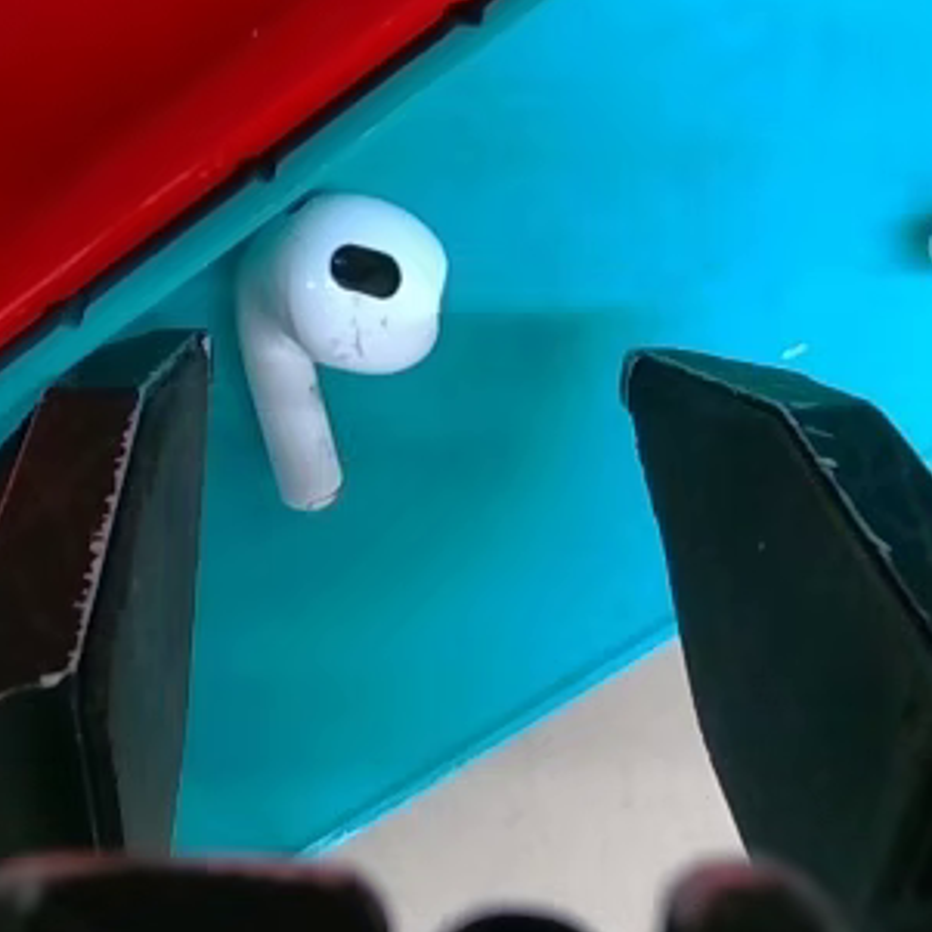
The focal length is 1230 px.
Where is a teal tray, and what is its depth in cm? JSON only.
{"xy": [853, 97], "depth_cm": 10.6}
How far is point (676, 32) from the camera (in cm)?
10.3
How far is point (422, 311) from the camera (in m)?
0.101
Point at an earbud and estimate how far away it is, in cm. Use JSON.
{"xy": [329, 317], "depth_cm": 10.0}
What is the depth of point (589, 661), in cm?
12.3
